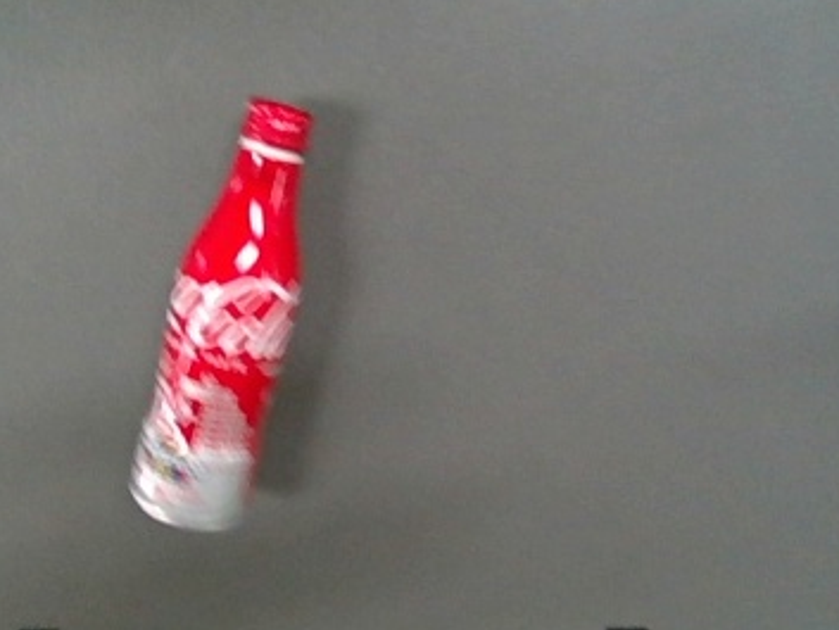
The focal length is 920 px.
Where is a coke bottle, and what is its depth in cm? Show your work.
Pixel: (231, 319)
Opposite edges: (178, 526), (283, 106)
Size in the image = √((283 - 178)² + (526 - 106)²) = 433 px
Actual size ≈ 18.5 cm
Distance = focal length × actual size / size in the image = 920 × 18.5 / 433 = 39.3 cm
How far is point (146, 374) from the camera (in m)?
0.437
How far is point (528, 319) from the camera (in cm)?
42.3
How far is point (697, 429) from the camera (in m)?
0.432
